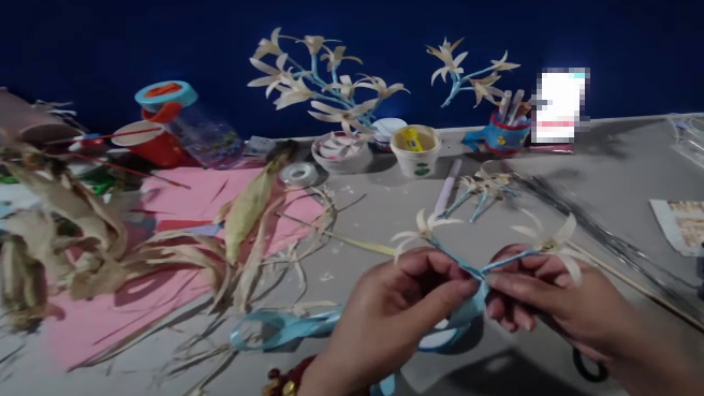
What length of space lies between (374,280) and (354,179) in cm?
32.2

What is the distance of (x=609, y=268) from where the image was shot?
38.7 centimetres

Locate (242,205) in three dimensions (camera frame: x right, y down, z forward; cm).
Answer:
(-14.4, 0.6, 51.9)

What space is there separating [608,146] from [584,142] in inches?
1.54

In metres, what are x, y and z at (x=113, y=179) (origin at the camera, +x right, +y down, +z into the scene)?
(-0.371, -0.051, 0.634)

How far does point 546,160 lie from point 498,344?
0.343m

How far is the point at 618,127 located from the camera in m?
0.501

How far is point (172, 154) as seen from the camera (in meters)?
0.628

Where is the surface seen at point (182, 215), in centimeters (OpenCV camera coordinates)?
(-23.6, 2.5, 56.8)

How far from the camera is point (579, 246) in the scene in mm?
409

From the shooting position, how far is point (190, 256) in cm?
49.9

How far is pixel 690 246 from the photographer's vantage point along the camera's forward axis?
37.1cm

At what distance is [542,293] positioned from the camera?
0.219 metres

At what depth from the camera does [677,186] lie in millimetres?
417

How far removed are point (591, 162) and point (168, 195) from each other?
26.35 inches

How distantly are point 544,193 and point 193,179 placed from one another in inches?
21.77

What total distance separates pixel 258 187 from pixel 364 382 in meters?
0.377

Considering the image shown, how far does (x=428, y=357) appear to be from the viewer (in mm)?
376
